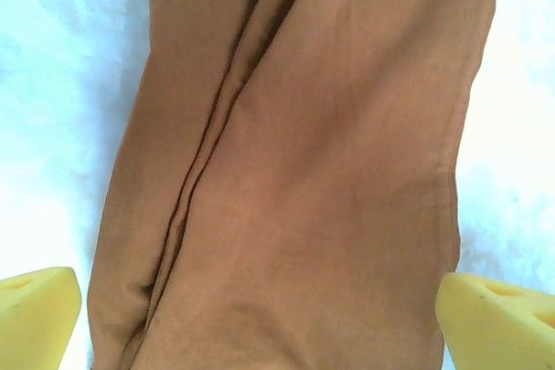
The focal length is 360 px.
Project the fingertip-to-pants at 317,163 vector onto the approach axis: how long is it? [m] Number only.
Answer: 0.142
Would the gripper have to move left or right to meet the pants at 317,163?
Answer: right
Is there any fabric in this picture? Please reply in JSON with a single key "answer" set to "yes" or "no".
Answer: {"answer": "yes"}
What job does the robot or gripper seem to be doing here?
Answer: Handling or folding laundry
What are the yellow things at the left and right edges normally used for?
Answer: They look like gripper fingers, which are used for grasping and holding objects.
